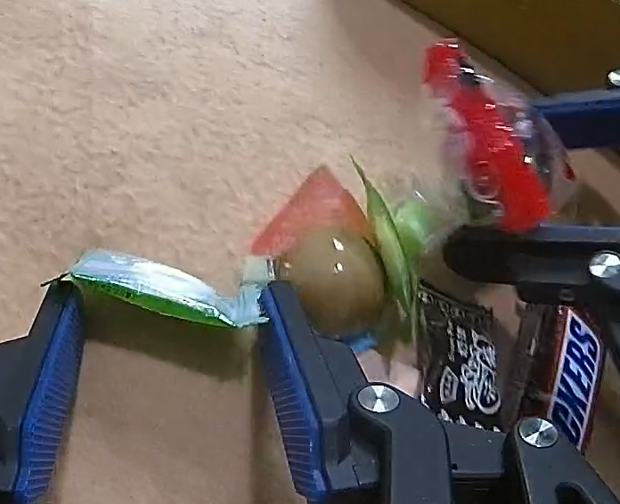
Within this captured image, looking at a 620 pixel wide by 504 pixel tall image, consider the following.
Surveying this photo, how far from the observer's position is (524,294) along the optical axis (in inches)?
5.28

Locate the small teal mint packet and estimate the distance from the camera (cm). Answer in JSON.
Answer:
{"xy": [159, 289], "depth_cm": 11.1}

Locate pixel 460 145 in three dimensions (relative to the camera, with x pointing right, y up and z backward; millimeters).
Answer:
(38, 25, -132)

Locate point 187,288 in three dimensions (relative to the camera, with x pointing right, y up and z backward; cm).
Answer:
(-2.6, -0.8, -11.4)

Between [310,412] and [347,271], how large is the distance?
1.98 inches

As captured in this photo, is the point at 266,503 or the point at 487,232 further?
the point at 487,232

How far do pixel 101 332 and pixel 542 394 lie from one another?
114 millimetres

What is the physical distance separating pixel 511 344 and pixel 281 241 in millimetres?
80

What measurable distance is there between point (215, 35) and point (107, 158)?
0.065 m

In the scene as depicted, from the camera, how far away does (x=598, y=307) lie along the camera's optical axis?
118mm

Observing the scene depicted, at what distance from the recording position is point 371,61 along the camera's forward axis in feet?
0.645

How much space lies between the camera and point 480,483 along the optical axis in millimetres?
78

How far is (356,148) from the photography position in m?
0.173

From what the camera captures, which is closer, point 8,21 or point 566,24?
point 8,21

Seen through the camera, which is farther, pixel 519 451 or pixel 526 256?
pixel 526 256

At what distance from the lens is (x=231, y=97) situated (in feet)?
0.531

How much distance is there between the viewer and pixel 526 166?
124 mm

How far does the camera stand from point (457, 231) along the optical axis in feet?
0.492
